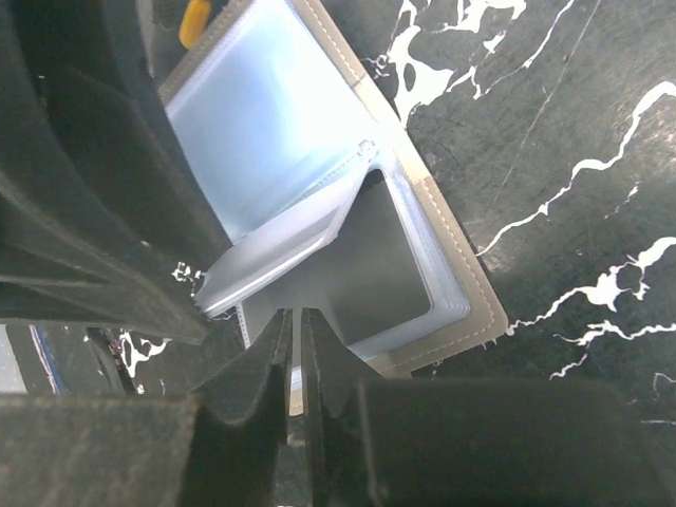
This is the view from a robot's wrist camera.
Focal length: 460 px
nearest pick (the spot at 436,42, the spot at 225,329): spot at 436,42
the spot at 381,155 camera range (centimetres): 16.5
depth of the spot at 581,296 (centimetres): 14.0
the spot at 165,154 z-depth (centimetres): 14.2
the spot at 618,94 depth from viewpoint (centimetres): 13.2
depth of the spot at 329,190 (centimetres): 16.6
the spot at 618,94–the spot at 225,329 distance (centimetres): 18.4
